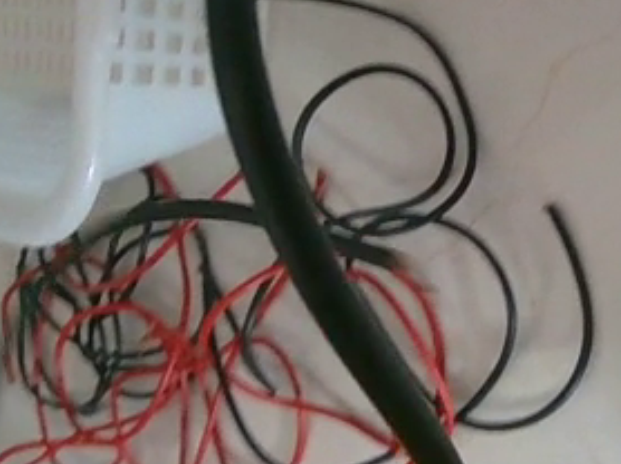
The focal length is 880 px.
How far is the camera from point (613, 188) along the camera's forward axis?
0.26m

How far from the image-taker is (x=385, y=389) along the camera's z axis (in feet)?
0.23

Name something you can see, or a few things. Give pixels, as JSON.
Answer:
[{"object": "black cable", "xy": [300, 235]}, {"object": "red cable", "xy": [110, 447]}]

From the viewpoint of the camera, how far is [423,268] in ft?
1.02

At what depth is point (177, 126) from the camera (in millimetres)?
302

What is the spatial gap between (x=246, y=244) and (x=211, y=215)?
20 mm

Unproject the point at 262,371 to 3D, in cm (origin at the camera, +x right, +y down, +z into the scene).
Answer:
(-1.9, 5.7, 36.9)

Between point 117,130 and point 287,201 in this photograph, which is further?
point 117,130

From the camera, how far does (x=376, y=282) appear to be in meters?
0.30

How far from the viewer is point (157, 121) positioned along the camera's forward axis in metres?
0.29

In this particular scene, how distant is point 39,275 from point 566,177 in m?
0.30

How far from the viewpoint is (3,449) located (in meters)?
0.52

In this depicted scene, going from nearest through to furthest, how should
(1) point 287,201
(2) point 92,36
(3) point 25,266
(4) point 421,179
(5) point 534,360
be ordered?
(1) point 287,201, (2) point 92,36, (5) point 534,360, (4) point 421,179, (3) point 25,266

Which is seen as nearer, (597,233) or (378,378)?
(378,378)

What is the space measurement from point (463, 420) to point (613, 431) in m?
0.06

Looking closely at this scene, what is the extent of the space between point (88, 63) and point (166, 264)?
164 mm

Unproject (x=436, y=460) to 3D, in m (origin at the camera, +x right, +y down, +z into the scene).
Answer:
(0.010, 0.019, 0.072)

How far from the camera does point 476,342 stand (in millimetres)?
297
